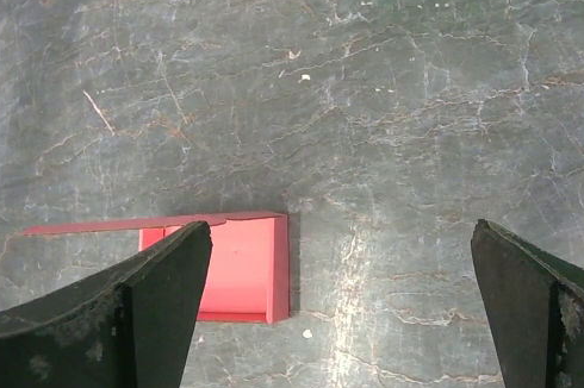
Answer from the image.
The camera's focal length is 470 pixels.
(1) Is the box @ 248,273 less than 13 cm from the gripper's fingertips?
Solution: No.
